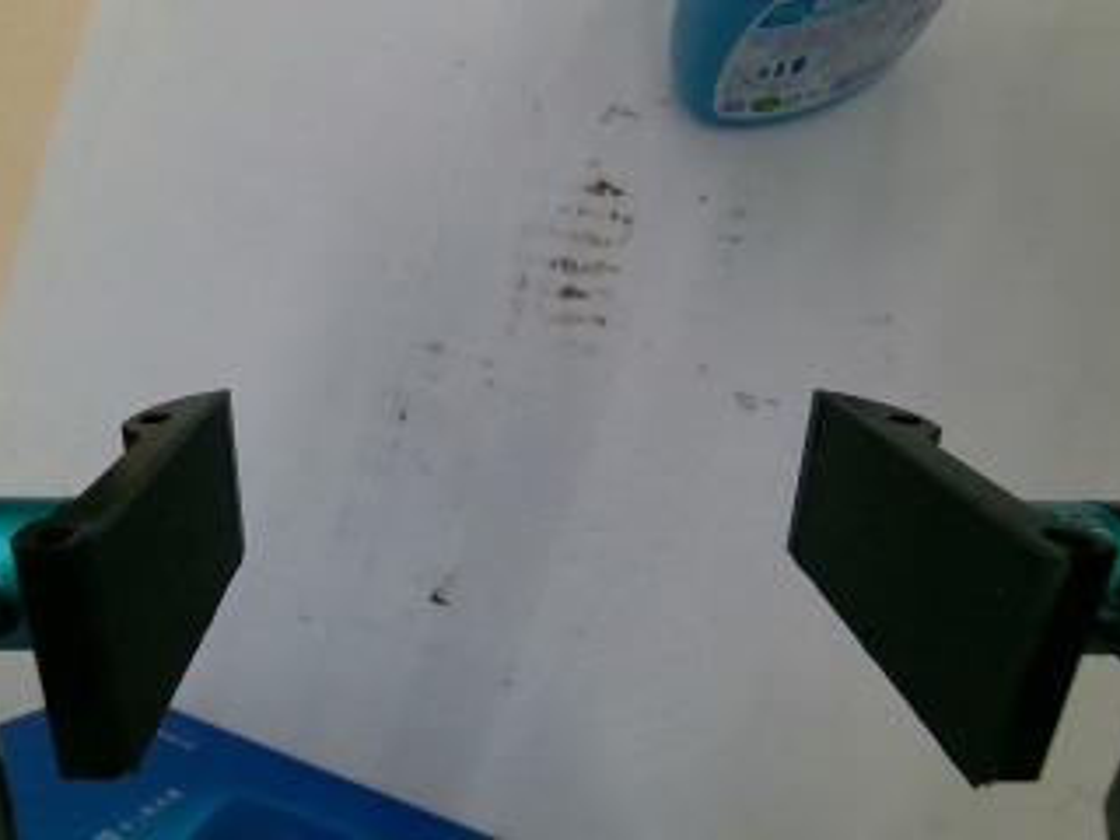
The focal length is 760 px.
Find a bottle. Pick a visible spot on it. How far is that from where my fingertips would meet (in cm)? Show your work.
Where the fingertips would meet: at (516, 470), depth ≈ 11.4 cm
Bottle: at (775, 57), depth ≈ 25.4 cm
Ahead = object depth - fingertip depth = 25.4 - 11.4 = 14.0 cm
Right of the fingertips ≈ 9.9 cm
Down from the fingertips ≈ -13.0 cm
Total distance = √(ahead² + right² + down²) = √(14.0² + 9.9² + (-13.0)²) = 21.5 cm
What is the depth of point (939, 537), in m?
0.079
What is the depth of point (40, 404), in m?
0.350
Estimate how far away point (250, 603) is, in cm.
32.2
